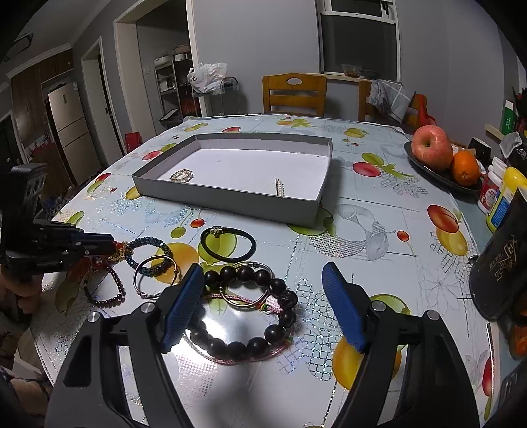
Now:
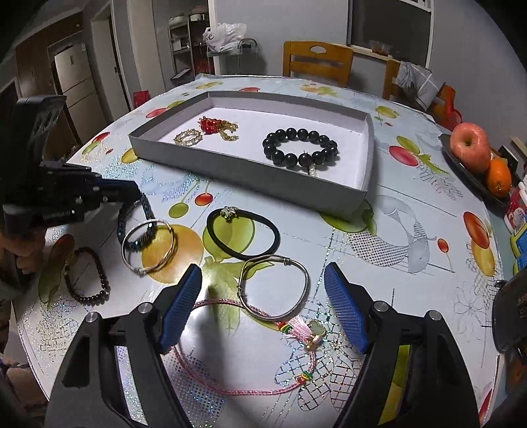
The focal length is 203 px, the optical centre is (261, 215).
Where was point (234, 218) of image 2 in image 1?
[221, 234]
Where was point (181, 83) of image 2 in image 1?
[170, 124]
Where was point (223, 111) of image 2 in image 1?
[209, 152]
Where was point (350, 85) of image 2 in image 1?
[326, 111]
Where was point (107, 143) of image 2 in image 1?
[110, 182]
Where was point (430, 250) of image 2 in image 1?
[389, 241]
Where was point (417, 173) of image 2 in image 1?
[378, 182]
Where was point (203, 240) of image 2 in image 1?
[198, 251]
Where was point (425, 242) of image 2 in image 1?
[383, 236]
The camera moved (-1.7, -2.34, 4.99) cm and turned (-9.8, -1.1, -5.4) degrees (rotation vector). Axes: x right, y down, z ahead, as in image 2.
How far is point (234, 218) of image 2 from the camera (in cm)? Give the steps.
Match in image 1: (221, 234)
Lens distortion: small
With the camera's turn undone = (221, 234) rotated by (9.8, 1.1, 5.4) degrees = (225, 196)
Shift in y = 196 − 218 = -22 px
Pixels from centre = 196 − 215 = -19 px
Depth = (focal length × move down − pixels from centre × move ahead) ÷ shift = (203 × (-2.34) − (-19) × 4.99) ÷ (-22) = (-475.02 − (-94.81)) ÷ (-22) = -380.21 ÷ (-22) = 17.3 cm
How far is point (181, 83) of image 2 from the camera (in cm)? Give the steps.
Match in image 1: (170, 124)
Lens distortion: too large to triangulate
Estimated depth ≈ 206.3 cm
